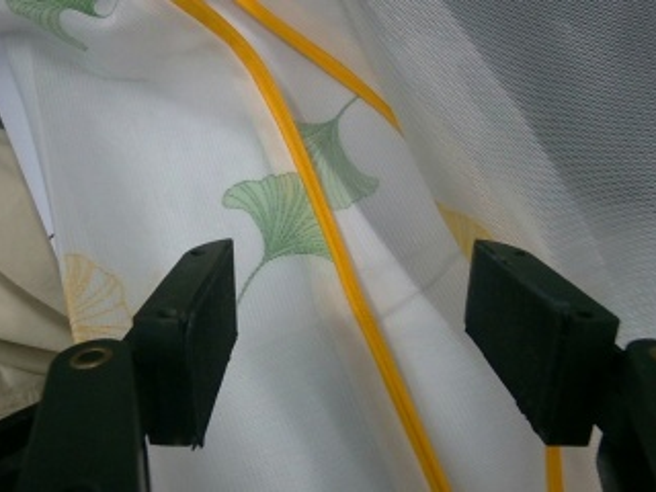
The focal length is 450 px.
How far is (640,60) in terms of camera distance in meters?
0.165

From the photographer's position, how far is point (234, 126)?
0.172 metres

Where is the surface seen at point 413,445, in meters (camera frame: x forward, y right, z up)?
(0.139, 0.026, -0.062)

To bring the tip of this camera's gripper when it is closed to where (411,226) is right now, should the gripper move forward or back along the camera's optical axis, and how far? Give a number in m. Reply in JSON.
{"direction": "forward", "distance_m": 0.044}

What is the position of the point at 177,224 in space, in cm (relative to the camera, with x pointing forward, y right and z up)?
(16.2, -5.6, 0.8)

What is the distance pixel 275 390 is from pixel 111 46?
15.9cm

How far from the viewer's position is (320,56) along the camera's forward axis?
6.94 inches

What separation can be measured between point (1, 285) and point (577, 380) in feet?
0.859

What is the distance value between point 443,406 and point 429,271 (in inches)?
1.71

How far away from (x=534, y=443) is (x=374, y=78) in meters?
0.137

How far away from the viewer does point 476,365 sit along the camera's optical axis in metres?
0.143

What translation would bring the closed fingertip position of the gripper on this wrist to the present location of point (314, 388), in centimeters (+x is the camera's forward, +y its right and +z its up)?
(3.1, -1.0, -4.0)

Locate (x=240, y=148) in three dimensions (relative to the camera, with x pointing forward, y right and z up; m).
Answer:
(0.169, -0.033, 0.037)

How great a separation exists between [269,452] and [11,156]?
0.697ft

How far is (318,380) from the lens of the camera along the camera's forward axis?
0.474 ft

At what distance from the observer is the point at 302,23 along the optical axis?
18.3 cm

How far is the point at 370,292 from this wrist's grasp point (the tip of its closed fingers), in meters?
0.040

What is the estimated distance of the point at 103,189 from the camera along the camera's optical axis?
0.169 m

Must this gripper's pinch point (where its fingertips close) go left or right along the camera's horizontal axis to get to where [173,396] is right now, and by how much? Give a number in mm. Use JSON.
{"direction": "left", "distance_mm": 30}

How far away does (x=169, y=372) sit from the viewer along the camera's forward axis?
6.9 cm

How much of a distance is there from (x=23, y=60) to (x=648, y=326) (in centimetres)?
26.0

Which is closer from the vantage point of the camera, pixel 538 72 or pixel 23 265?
pixel 538 72

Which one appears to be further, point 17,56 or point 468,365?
point 17,56

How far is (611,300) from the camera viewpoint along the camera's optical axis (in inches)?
5.52

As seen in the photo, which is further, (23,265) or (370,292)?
(23,265)
